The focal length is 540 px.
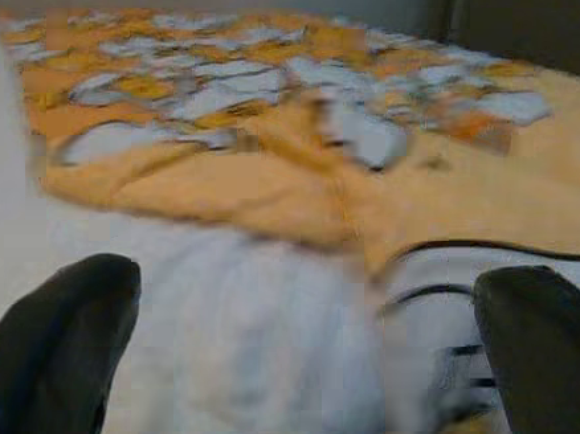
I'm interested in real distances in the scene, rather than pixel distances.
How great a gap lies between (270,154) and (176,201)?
10.5cm

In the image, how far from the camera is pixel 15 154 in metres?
0.552

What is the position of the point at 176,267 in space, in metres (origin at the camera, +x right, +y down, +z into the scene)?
(-0.082, 0.037, 0.385)

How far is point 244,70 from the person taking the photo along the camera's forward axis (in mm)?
872

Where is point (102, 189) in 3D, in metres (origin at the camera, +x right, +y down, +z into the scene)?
(-0.162, -0.023, 0.462)

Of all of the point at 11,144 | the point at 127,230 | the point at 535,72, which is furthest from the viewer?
the point at 535,72

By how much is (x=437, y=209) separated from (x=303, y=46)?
717mm

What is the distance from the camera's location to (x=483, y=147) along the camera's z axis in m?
0.566

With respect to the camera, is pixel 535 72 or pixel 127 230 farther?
pixel 535 72

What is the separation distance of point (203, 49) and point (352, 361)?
2.560 ft

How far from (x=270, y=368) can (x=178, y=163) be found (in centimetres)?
22.5

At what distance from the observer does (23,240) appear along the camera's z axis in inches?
16.04

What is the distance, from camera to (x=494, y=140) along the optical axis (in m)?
0.569

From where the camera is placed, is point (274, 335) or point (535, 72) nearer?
point (274, 335)

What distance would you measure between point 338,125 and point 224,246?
14.8 cm

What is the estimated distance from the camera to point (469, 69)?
36.53 inches

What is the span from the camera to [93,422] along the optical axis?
8.2 centimetres

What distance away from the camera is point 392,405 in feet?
1.168

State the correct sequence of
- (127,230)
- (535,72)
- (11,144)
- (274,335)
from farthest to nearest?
(535,72), (11,144), (127,230), (274,335)

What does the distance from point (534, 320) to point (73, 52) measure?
981 mm

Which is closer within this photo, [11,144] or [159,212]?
[159,212]

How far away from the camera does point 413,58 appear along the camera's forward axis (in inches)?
38.48

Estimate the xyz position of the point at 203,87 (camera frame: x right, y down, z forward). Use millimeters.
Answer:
(-123, -181, 767)
